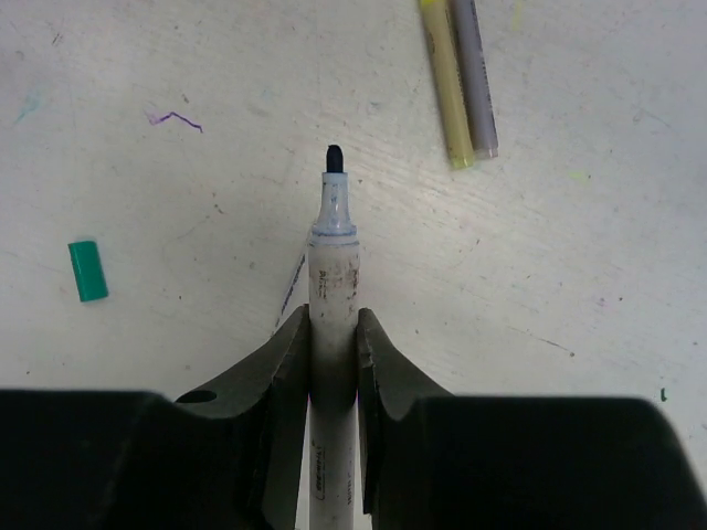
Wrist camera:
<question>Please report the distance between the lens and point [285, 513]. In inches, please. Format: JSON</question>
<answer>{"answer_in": 3}</answer>
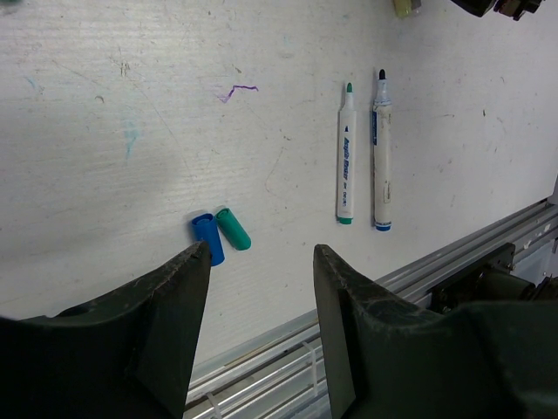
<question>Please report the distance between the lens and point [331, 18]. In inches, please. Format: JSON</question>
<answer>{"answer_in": 9}</answer>
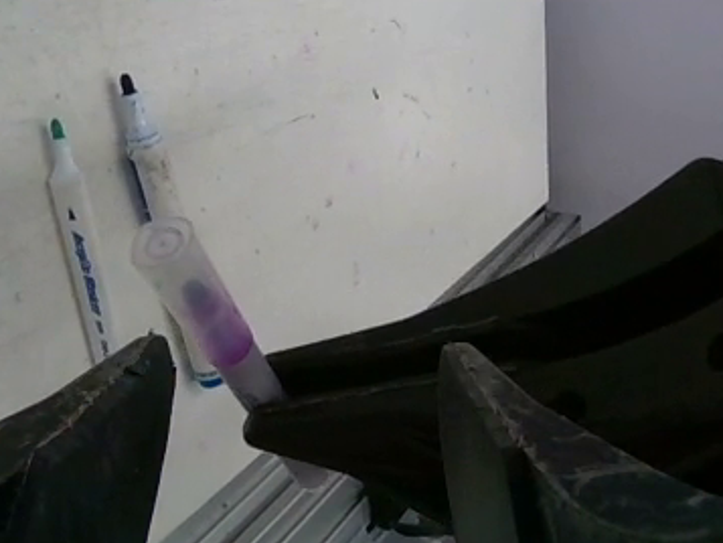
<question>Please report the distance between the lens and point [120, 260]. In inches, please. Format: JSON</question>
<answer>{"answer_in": 12}</answer>
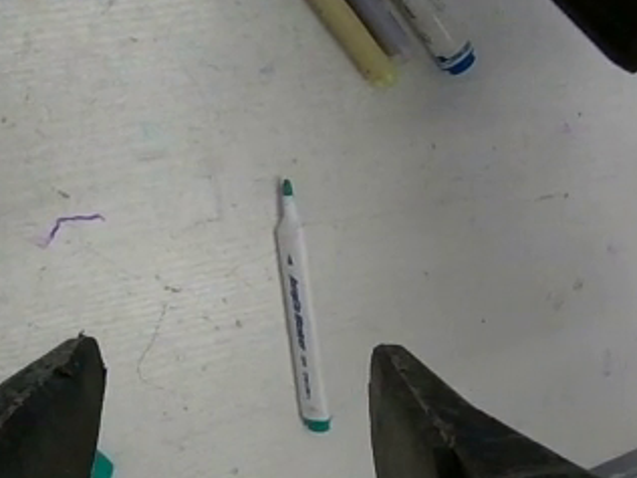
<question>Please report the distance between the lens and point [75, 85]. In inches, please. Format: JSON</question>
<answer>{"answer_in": 11}</answer>
